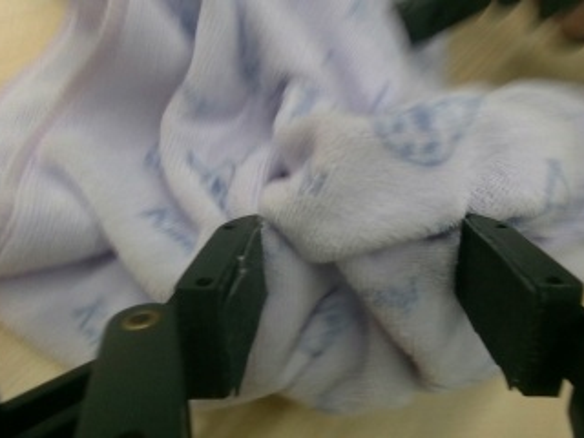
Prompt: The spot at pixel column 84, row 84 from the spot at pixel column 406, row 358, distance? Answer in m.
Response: Measured point to point, the spot at pixel column 84, row 84 and the spot at pixel column 406, row 358 are 0.151 m apart.

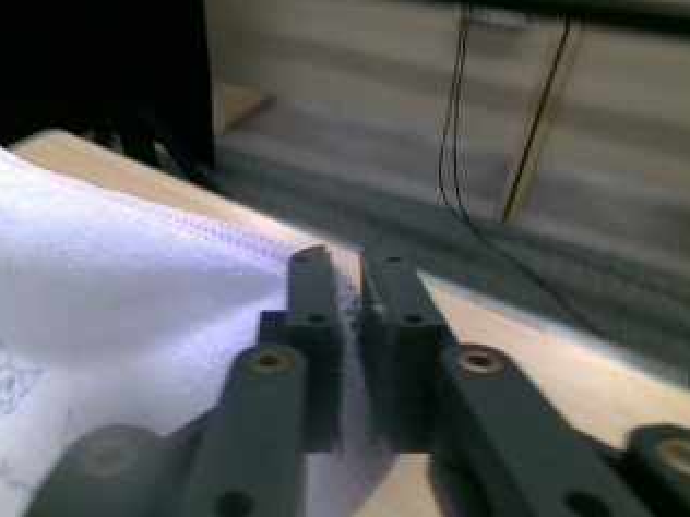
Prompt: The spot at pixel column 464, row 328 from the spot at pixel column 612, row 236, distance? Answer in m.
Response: Measured point to point, the spot at pixel column 464, row 328 and the spot at pixel column 612, row 236 are 1.307 m apart.

